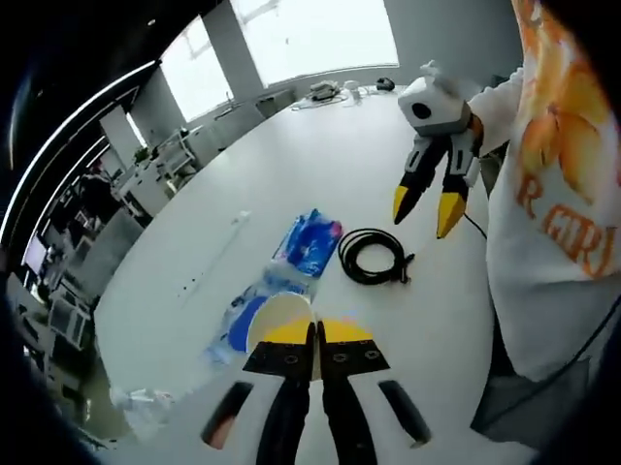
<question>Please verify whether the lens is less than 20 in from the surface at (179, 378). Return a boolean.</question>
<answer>true</answer>
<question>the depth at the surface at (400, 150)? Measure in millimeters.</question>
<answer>Looking through the camera, the surface at (400, 150) is about 557 mm away.</answer>
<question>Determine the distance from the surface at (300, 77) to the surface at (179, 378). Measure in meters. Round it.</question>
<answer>The distance separating the surface at (300, 77) and the surface at (179, 378) is roughly 2.76 m.</answer>
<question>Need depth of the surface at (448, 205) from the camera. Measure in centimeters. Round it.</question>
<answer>In this image, the depth of the surface at (448, 205) is roughly 17 cm.</answer>
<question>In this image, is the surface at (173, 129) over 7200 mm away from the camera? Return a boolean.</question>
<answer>false</answer>
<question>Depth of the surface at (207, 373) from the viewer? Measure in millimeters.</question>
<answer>The surface at (207, 373) has a depth from the camera of 255 mm.</answer>
